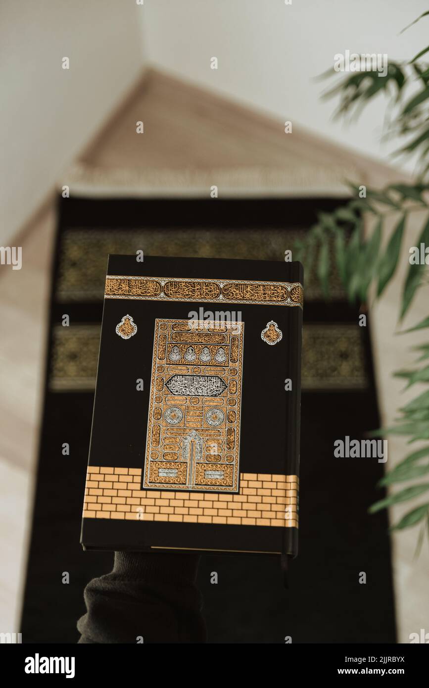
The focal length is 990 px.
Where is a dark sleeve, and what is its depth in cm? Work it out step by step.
Location: (145, 601)
Edges: (79, 619), (197, 590)
Size in the image = √((197 - 79)² + (619 - 590)²) = 122 px
Physical size ≈ 10.2 cm
Depth = focal length × physical size / size in the image = 990 × 10.2 / 122 = 82.8 cm
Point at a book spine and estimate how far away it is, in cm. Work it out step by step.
Location: (294, 411)
Edges: (290, 555), (296, 262)
Size in the image = √((296 - 290)² + (555 - 262)²) = 293 px
Physical size ≈ 23.7 cm
Depth = focal length × physical size / size in the image = 990 × 23.7 / 293 = 80.1 cm
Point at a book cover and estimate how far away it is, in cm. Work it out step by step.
Location: (196, 408)
Edges: (183, 548), (210, 259)
Size in the image = √((210 - 183)² + (548 - 259)²) = 290 px
Physical size ≈ 23.5 cm
Depth = focal length × physical size / size in the image = 990 × 23.5 / 290 = 80.2 cm
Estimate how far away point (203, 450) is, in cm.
79.7
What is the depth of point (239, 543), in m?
0.778
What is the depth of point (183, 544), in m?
0.778
